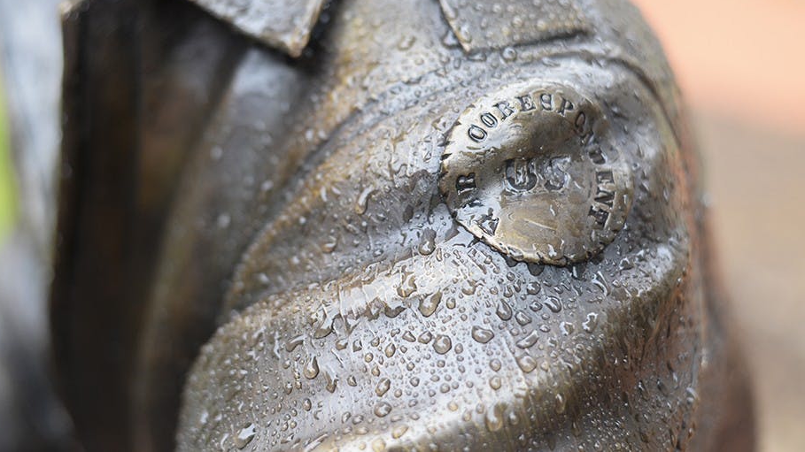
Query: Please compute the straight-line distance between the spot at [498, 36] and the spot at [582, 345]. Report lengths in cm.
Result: About 11.0 cm, straight-line.
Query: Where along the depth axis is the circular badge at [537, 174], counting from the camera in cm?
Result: The camera is 45.8 cm from the circular badge at [537, 174].
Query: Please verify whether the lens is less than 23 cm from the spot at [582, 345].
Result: no
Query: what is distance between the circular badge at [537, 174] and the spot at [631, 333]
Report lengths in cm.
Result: About 5.9 cm.
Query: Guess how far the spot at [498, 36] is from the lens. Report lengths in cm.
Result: Depth: 48.1 cm.
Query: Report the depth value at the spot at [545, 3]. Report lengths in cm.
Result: About 49.1 cm.
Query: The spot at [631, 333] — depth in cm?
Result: I'd estimate 45.2 cm.
